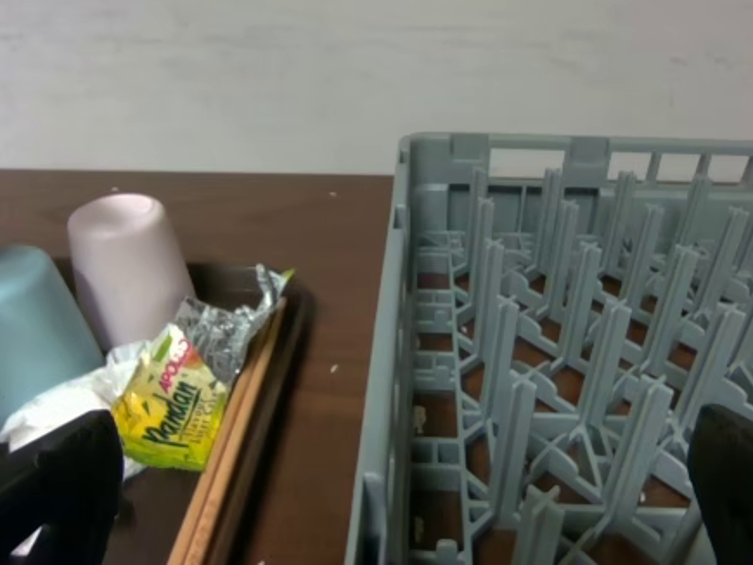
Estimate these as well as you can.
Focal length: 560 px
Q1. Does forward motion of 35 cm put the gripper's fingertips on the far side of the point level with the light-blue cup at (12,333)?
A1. Yes

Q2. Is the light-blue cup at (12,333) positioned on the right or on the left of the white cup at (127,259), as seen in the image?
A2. Left

